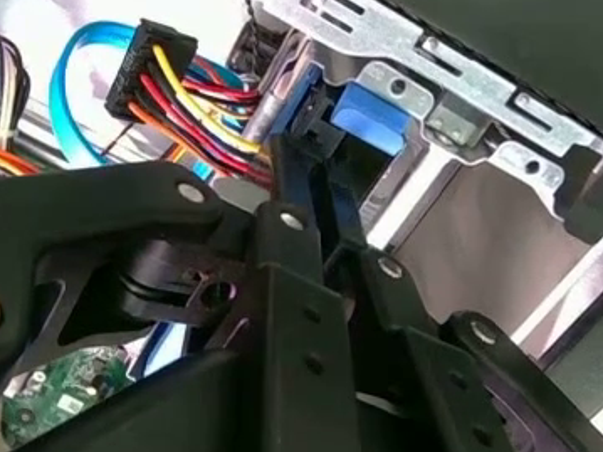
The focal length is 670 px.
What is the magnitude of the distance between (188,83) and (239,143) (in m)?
0.021

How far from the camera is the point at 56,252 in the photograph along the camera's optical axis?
8.5 centimetres

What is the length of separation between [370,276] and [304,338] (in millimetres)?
38

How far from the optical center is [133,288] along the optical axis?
0.352 feet

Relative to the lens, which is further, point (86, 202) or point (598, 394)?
point (598, 394)

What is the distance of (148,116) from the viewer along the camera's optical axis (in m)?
0.160

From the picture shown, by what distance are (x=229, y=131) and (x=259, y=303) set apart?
75mm

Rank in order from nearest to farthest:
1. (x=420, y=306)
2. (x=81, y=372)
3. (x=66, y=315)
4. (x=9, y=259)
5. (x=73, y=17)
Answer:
(x=9, y=259) < (x=66, y=315) < (x=420, y=306) < (x=73, y=17) < (x=81, y=372)

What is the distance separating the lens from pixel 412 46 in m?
0.132

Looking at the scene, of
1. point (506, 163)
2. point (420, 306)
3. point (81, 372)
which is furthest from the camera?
point (81, 372)

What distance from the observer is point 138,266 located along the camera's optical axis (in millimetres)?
105

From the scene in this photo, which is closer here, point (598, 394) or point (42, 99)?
point (598, 394)

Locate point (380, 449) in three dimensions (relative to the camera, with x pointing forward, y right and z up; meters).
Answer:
(0.087, 0.010, -0.029)

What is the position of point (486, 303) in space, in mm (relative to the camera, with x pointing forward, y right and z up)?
(230, 62, -26)

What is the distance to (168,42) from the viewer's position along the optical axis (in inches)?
6.06

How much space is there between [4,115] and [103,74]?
0.069 meters

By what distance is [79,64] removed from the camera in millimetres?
304

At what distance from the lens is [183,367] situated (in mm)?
83

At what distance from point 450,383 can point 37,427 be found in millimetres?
353

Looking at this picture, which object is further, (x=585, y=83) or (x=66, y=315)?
(x=585, y=83)

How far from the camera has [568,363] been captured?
158mm

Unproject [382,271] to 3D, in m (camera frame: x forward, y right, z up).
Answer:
(0.127, 0.015, -0.009)

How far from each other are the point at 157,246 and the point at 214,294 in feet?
0.054
